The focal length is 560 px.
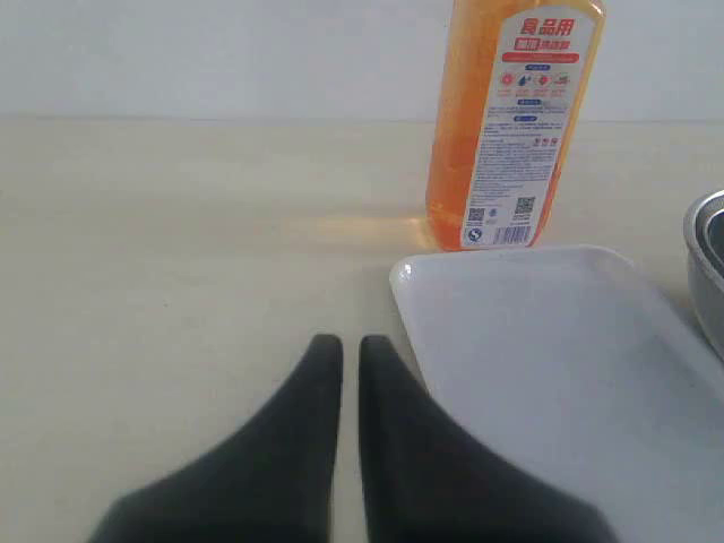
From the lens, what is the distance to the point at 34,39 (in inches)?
22.50

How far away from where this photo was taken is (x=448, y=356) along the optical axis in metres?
0.358

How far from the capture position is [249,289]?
15.96 inches

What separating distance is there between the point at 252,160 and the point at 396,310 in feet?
0.852

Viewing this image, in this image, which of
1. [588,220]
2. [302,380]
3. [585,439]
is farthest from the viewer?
[588,220]

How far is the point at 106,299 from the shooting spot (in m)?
0.388

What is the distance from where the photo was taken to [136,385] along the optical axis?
1.081 feet

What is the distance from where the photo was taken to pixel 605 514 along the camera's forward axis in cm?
27.8

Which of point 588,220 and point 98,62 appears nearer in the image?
point 588,220

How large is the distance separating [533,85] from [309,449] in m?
0.320

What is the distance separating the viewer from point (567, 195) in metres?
0.547

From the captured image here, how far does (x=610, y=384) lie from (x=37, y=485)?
1.058ft

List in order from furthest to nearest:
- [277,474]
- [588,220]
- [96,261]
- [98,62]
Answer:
[98,62] → [588,220] → [96,261] → [277,474]

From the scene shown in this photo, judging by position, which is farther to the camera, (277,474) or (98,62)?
(98,62)

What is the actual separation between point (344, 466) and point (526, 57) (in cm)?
25.4

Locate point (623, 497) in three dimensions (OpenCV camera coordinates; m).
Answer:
(0.134, 0.128, 0.286)

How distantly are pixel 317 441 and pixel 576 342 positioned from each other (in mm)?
339

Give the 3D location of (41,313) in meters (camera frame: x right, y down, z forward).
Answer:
(-0.211, 0.045, 0.373)

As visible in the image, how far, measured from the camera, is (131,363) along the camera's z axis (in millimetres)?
343

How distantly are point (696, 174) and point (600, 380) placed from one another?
0.359 m

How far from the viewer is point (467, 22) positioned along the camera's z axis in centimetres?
33.2

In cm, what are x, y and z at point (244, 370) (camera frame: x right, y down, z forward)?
(-7.0, 7.6, 34.3)

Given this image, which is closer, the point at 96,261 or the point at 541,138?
the point at 541,138
